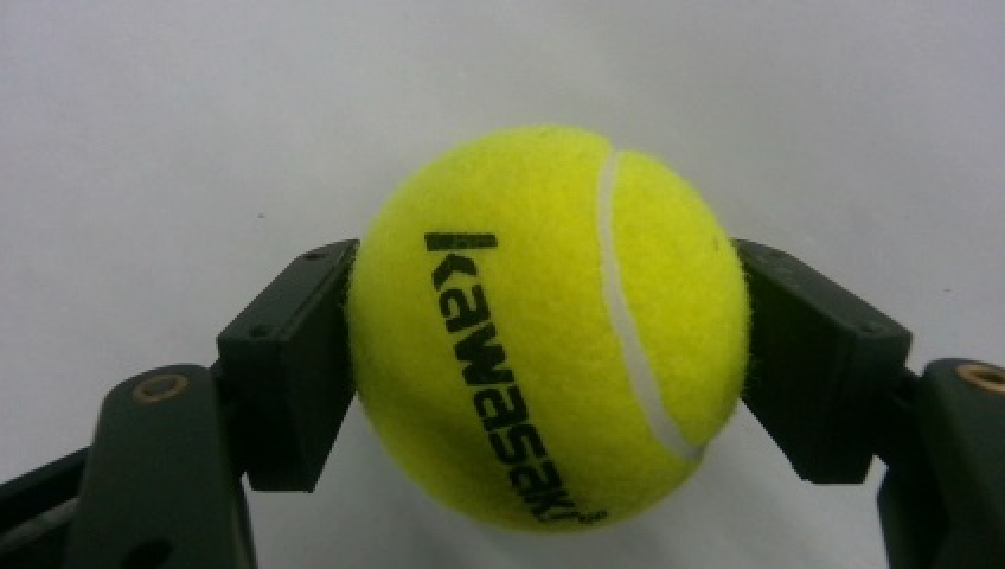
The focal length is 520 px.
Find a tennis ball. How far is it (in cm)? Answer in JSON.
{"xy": [546, 309], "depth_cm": 6.7}
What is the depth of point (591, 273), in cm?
6.7
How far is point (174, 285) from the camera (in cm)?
12.0
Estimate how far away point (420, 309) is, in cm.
7.2
